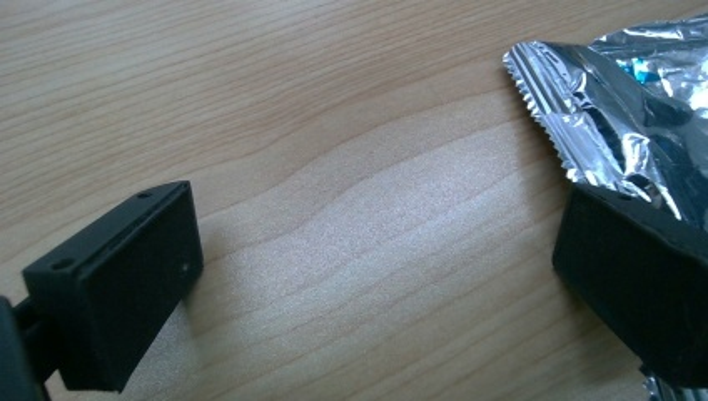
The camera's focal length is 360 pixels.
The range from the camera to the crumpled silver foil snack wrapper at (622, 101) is 10.6 centimeters.
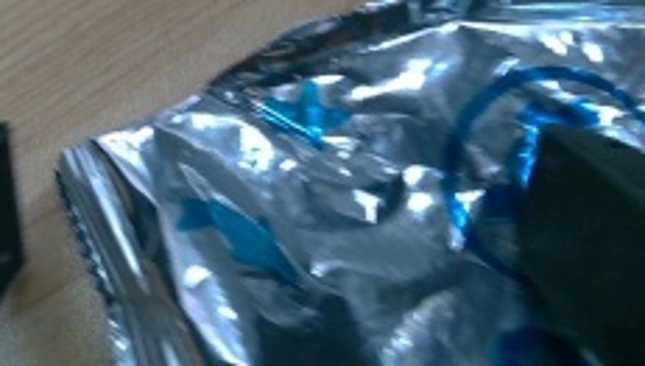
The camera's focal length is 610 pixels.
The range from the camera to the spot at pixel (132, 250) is 9.4 centimeters.
